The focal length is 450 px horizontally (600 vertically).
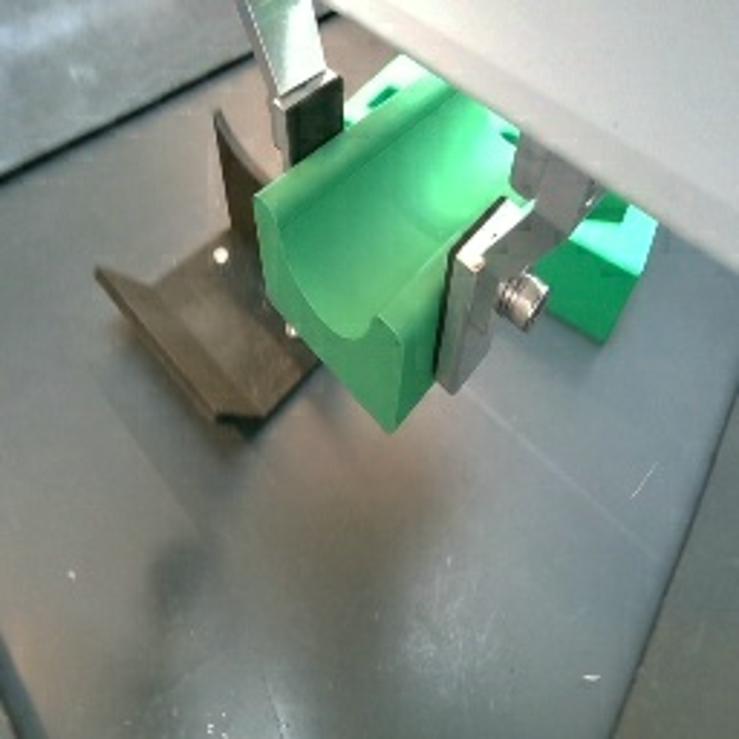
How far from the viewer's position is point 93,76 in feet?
1.316

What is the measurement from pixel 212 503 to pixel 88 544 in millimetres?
63

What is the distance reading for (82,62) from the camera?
1.304 feet

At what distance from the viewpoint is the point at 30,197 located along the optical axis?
1.185 feet

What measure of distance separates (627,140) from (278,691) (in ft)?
0.681

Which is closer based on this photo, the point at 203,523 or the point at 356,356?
the point at 356,356

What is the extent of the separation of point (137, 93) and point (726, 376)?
511 millimetres

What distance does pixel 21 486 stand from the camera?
0.801 feet

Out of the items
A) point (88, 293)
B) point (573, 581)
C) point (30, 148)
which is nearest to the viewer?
point (573, 581)

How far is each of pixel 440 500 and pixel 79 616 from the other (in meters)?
0.186

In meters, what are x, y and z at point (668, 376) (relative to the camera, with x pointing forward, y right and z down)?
(0.298, 0.205, 0.004)

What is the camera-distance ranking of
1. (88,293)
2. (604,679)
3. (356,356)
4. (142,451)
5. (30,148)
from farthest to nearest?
(30,148) → (88,293) → (142,451) → (604,679) → (356,356)

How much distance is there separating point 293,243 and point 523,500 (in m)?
0.178

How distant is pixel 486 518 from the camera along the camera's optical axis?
0.246 m

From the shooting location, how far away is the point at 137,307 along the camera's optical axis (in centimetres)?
26.6

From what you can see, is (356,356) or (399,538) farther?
(399,538)

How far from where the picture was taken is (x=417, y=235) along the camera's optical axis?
0.519 ft

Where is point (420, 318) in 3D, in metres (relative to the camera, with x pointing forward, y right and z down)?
(0.118, 0.015, -0.010)

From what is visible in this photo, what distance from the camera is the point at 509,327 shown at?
31.5 cm

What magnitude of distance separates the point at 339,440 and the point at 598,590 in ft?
0.492

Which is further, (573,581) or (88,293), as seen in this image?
(88,293)

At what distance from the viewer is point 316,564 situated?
23.1 centimetres

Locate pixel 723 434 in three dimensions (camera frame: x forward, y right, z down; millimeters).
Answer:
(270, 219, 30)
